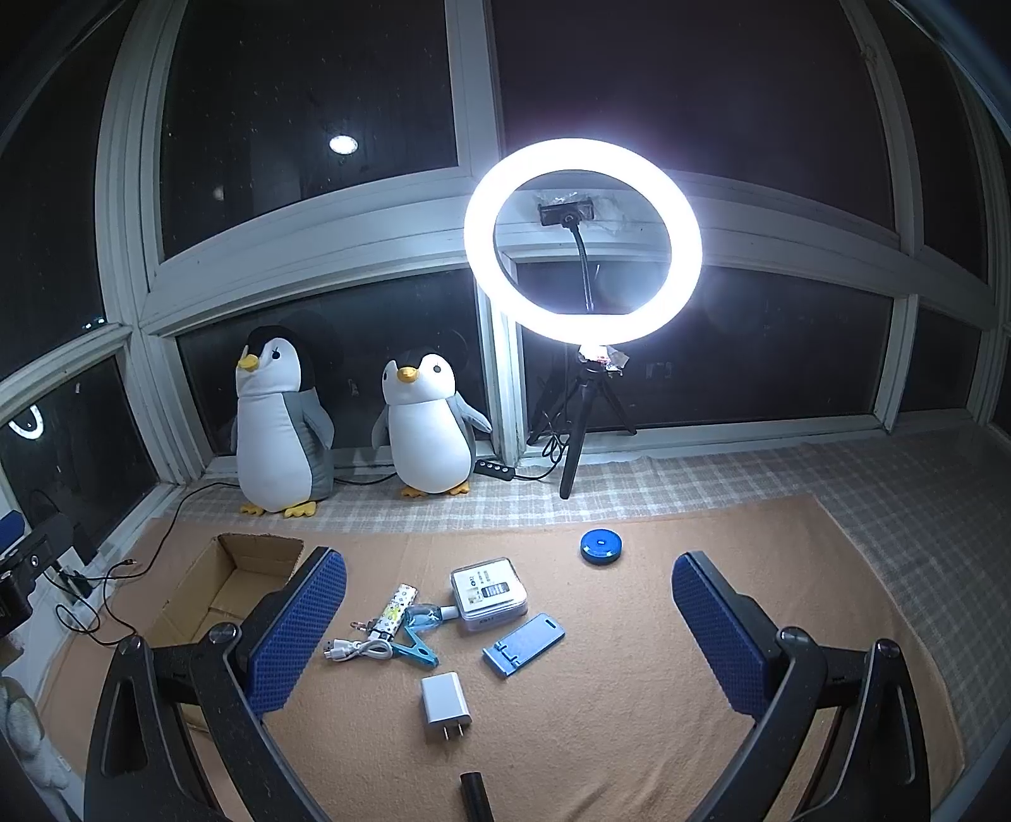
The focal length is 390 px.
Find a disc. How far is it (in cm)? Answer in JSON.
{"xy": [601, 546], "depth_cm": 44.0}
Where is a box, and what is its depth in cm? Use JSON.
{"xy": [259, 541], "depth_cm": 41.2}
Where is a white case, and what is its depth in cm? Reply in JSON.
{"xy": [490, 592], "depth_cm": 38.3}
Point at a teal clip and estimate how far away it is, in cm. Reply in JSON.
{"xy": [414, 650], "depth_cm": 32.9}
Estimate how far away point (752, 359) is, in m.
0.596
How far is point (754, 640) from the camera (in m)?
0.062
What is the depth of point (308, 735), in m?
0.247
